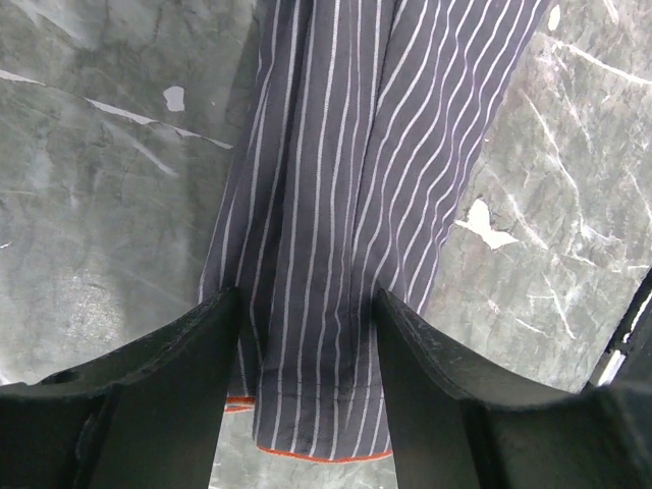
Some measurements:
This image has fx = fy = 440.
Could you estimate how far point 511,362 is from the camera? 22.5 centimetres
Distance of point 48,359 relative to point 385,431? 11.9 centimetres
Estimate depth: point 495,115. 17.1 centimetres
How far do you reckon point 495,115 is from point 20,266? 17.2 centimetres
